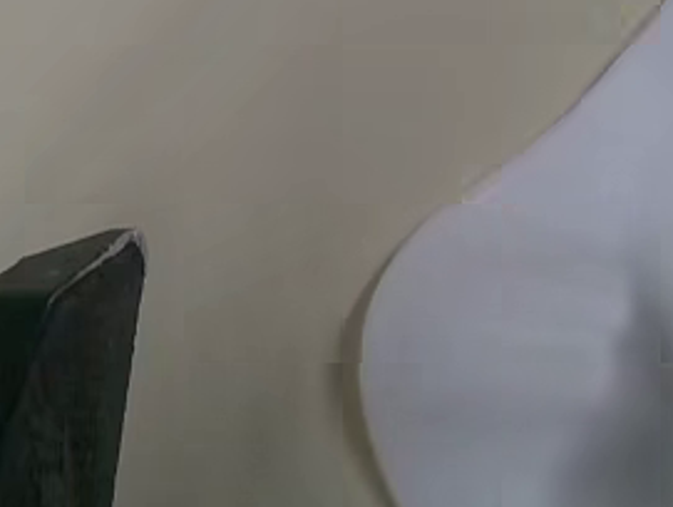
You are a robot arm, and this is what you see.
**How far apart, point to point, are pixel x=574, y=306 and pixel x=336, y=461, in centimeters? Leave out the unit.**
3.8

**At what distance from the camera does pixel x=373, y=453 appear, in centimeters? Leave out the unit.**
12.3

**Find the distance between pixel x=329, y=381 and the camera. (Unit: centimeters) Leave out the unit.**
12.7

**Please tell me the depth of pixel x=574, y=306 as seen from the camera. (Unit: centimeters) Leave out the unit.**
13.1

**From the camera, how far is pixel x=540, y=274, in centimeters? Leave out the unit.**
13.4

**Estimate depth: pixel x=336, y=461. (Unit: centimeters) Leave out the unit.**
12.3

